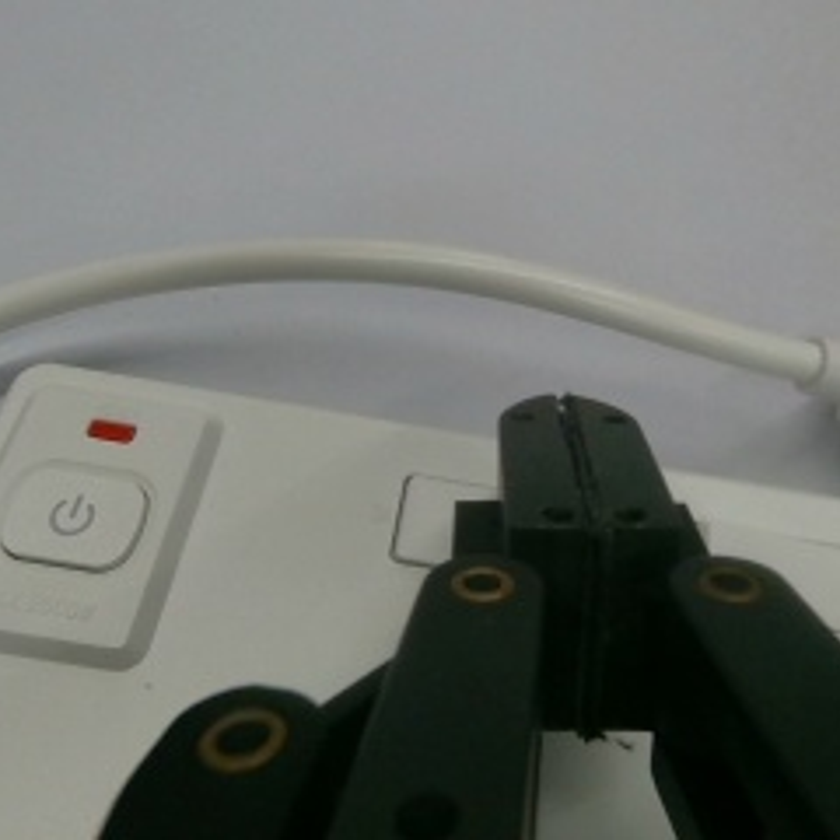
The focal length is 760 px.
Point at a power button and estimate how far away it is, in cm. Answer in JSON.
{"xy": [78, 505], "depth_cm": 10.4}
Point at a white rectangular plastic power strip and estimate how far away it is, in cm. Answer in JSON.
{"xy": [190, 537], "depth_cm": 10.7}
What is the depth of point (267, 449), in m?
0.115
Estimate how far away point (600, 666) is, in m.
0.079
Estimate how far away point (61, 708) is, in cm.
9.4
